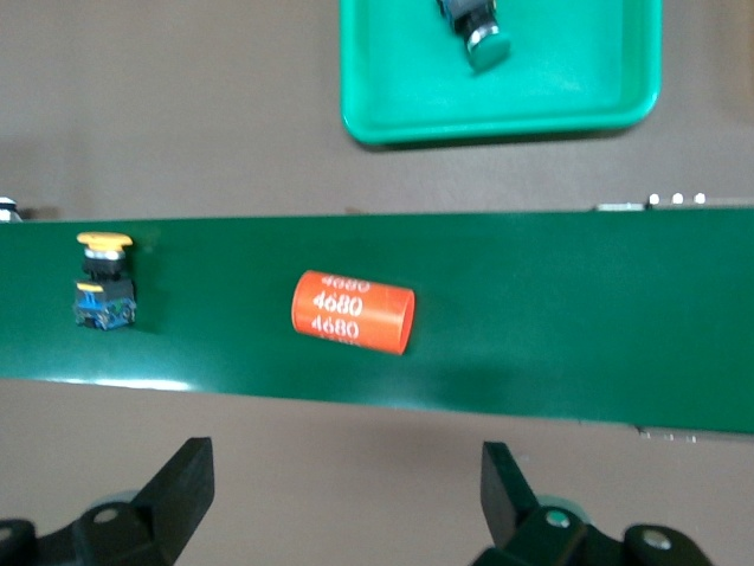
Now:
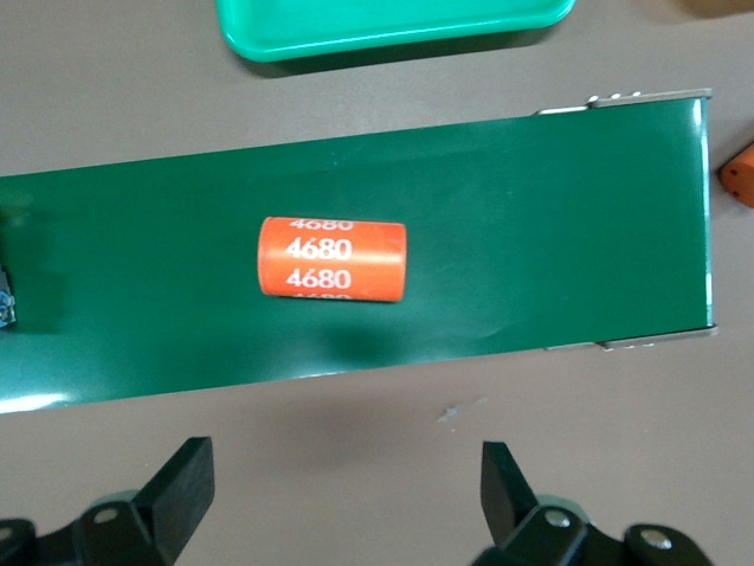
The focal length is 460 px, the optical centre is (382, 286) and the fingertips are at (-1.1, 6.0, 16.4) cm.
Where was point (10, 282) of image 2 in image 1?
[134, 292]
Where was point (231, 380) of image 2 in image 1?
[267, 392]
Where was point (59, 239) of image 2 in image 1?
[170, 266]
